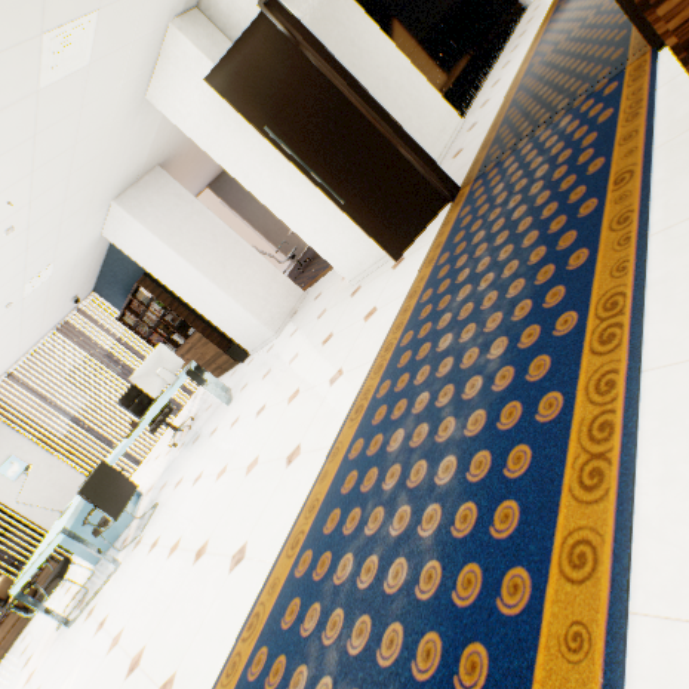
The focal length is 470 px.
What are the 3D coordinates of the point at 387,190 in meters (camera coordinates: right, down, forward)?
(0.42, -1.52, 4.59)

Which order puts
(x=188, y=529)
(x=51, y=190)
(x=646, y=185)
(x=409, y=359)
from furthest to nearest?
(x=51, y=190)
(x=188, y=529)
(x=409, y=359)
(x=646, y=185)

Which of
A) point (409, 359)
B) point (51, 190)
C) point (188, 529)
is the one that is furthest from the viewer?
point (51, 190)

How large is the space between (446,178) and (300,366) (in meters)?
2.43

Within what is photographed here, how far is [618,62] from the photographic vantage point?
361 centimetres

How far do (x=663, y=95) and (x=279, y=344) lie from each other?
5.12 meters

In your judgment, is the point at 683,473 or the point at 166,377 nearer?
the point at 683,473

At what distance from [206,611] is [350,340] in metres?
2.31

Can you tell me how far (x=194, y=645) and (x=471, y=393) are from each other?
2.12m

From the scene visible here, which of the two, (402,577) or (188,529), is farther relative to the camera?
(188,529)

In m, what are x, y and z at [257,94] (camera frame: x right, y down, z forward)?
(-0.80, -2.29, 4.19)

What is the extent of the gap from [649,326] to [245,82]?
3.91 meters

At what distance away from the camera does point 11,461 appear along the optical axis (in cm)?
820

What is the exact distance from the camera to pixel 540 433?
175 cm

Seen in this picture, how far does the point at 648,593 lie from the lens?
1.16m

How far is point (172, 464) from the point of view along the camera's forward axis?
22.9 ft

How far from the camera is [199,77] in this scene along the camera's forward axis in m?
4.37

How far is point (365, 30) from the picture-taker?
6.41m

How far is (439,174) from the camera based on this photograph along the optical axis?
4.64 m

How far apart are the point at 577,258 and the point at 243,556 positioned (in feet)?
8.46

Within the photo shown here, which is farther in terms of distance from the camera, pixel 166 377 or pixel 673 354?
pixel 166 377

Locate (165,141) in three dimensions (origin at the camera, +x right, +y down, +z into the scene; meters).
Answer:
(-2.51, -2.85, 6.44)

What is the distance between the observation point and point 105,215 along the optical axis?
6671mm
